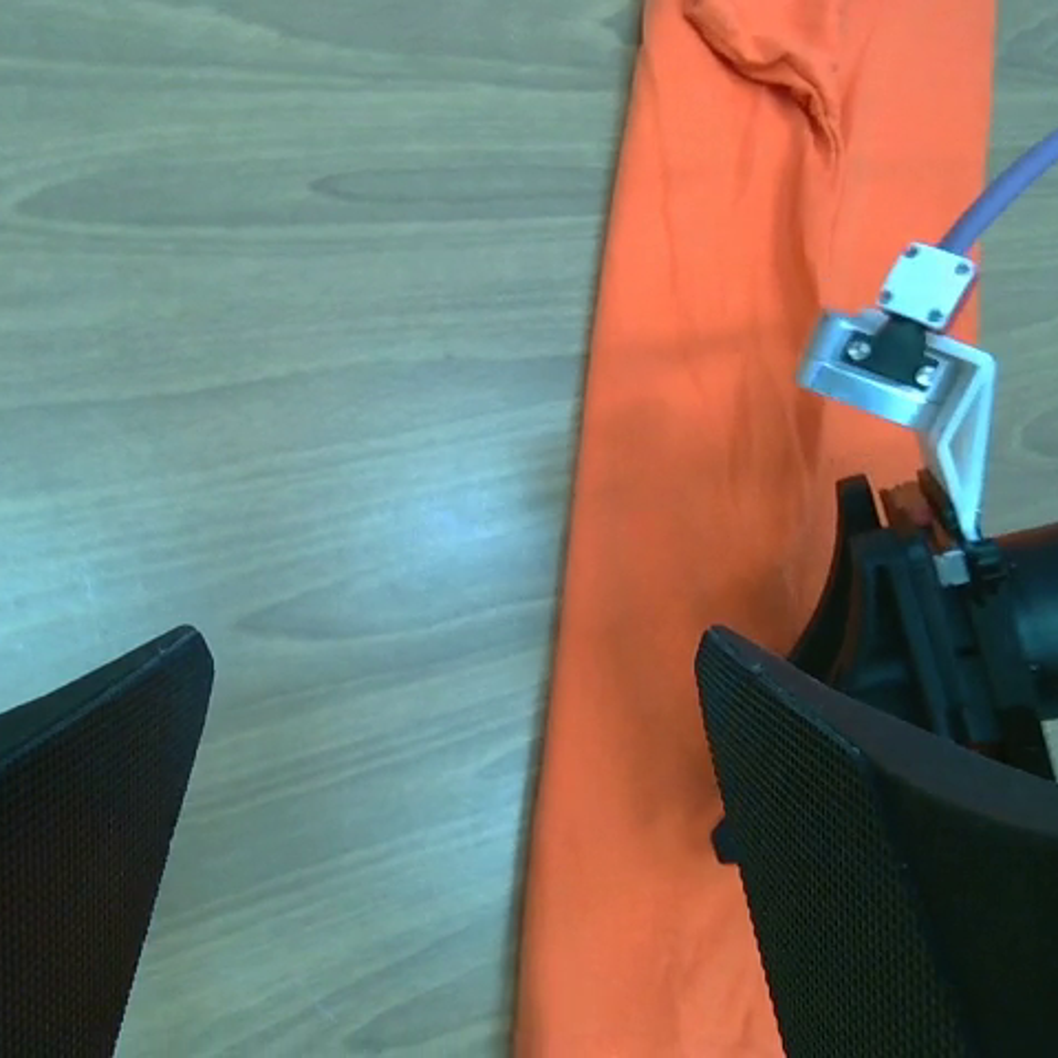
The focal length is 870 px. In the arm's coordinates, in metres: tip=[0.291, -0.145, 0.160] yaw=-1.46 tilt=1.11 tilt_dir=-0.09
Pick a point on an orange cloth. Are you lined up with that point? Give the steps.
Orange cloth: pixel (810, 133)
Going straight down, the gripper lands at: (307, 678)
Error right in the image ≈ 0.219 m
Error up in the image ≈ 0.248 m
Image right, in the arm's axes = (cos(yaw), sin(yaw)) = (cos(-1.46), sin(-1.46)) = (0.111, -0.994)
Image up, in the arm's axes = (-sin(yaw), cos(yaw)) = (0.994, 0.111)
Move = error right × image right + error up × image up = 0.219 × (0.111, -0.994) + 0.248 × (0.994, 0.111) = (0.271, -0.190) m
Target = tip + move = (0.291, -0.145) + (0.271, -0.190) = (0.562, -0.335) m
Length of the move = √(0.271² + (-0.190)²) = 0.331 m
Lined up (within 0.02 m)? 0.331 ≥ 0.02, so no
